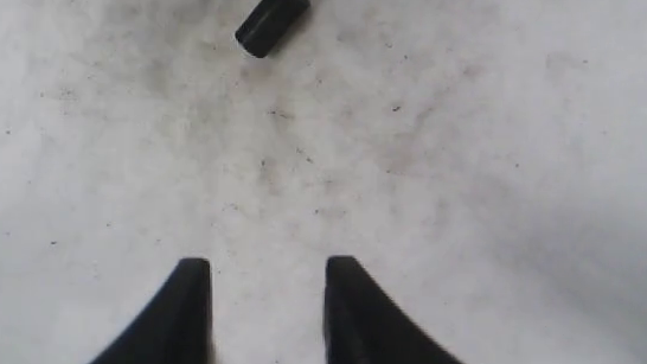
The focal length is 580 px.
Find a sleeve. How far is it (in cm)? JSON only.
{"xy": [274, 18], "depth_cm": 25.8}
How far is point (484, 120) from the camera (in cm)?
22.7
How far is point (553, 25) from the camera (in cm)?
21.5
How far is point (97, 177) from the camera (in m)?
0.333
